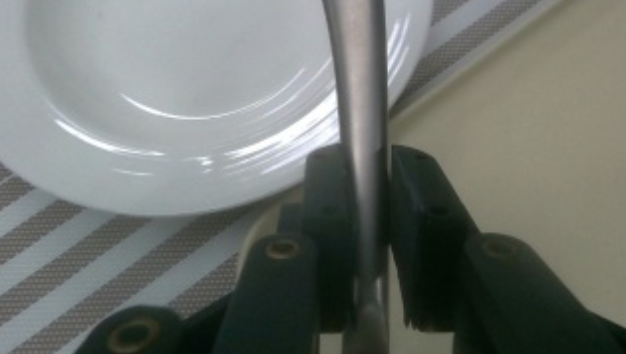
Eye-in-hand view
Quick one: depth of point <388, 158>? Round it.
10 centimeters.
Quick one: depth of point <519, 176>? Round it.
19 centimeters.
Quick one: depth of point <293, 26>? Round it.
21 centimeters.
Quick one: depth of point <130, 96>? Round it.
20 centimeters.
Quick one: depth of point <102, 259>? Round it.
19 centimeters.
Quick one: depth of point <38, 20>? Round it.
20 centimeters.
